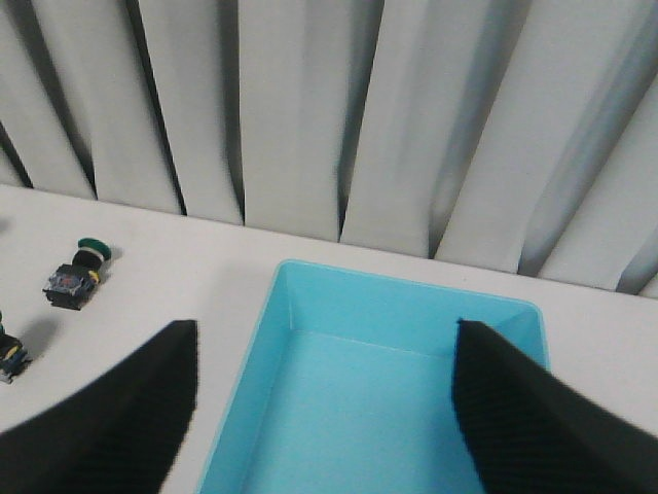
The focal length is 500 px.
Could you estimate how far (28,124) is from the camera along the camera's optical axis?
0.584 m

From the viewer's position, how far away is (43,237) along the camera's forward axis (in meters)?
0.621

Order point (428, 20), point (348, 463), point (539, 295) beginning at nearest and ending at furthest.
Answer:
point (428, 20)
point (348, 463)
point (539, 295)

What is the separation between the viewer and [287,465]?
436mm

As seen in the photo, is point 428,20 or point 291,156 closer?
point 428,20

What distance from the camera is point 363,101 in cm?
50.0

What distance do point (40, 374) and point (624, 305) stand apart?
2.053ft

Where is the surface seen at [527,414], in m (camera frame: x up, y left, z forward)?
(-0.029, -0.033, 0.083)

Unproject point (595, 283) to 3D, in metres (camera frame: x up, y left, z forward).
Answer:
(-0.056, -0.315, 0.595)

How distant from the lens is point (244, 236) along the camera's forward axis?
64.0 cm

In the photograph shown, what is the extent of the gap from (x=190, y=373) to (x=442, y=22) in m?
0.382

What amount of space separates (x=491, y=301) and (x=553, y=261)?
7.30 inches

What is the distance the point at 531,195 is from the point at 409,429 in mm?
259

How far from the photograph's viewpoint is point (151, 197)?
64.9 centimetres

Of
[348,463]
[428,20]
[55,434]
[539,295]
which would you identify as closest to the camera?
[55,434]

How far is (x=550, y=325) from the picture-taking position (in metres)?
0.560

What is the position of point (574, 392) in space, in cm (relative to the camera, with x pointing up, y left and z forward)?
(-2.6, -4.1, 8.5)

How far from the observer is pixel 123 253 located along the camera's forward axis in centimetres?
60.9

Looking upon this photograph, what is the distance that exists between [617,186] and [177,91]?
17.16 inches

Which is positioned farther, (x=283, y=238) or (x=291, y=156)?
(x=283, y=238)

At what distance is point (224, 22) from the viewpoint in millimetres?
470

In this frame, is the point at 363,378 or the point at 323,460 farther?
the point at 363,378

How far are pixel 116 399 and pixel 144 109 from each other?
518mm
